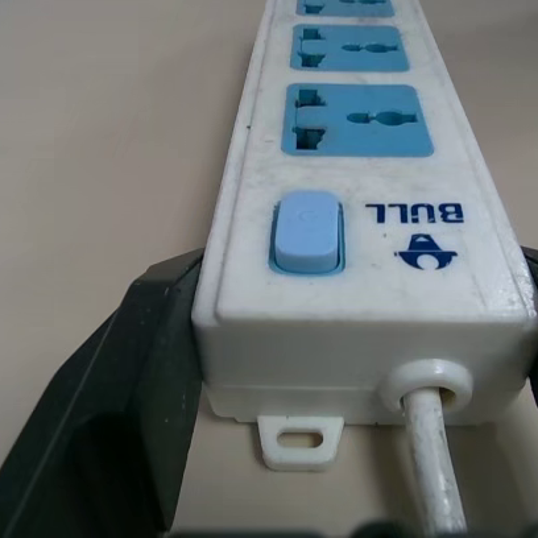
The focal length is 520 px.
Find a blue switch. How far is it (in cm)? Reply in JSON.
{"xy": [309, 224], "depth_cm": 9.0}
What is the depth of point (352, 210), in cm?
9.8
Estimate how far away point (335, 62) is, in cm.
14.4
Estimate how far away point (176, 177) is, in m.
0.160
